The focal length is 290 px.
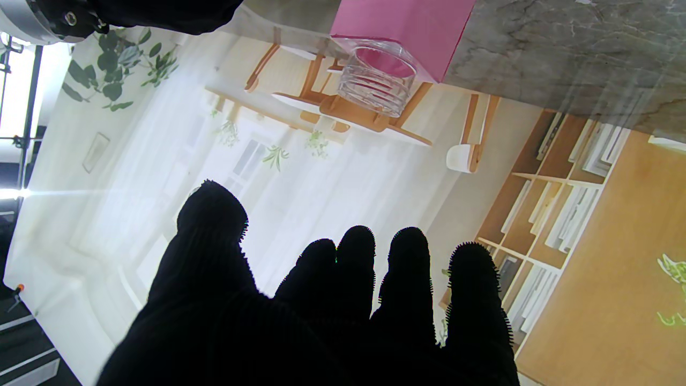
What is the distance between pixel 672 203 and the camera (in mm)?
355

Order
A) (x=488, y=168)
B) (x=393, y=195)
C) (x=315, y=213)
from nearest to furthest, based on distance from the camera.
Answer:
1. (x=488, y=168)
2. (x=393, y=195)
3. (x=315, y=213)

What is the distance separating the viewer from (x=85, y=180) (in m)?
0.955

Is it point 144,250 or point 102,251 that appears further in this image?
point 102,251

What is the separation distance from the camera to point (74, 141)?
1010 millimetres

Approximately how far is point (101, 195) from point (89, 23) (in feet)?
2.863

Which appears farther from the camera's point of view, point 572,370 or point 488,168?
point 488,168

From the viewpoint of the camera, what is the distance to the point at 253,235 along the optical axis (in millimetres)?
624

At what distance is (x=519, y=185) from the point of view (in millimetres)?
430

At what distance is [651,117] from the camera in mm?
338

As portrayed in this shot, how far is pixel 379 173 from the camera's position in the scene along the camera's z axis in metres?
0.530

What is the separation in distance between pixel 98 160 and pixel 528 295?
119.7cm

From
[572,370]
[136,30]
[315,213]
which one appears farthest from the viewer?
[136,30]

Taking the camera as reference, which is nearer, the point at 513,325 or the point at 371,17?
the point at 371,17

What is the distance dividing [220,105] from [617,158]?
2.659ft

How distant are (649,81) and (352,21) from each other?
31.0cm

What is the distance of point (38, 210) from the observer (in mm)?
1039

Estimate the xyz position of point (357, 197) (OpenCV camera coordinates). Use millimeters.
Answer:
(40, 0, 537)

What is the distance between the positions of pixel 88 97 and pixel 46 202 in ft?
1.351

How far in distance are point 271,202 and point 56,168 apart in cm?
97.5

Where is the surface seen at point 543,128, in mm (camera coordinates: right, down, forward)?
(314, -103, 439)

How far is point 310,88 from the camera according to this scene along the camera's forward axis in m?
0.675

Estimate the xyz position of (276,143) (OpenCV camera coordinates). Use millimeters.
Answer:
(-135, -122, 672)
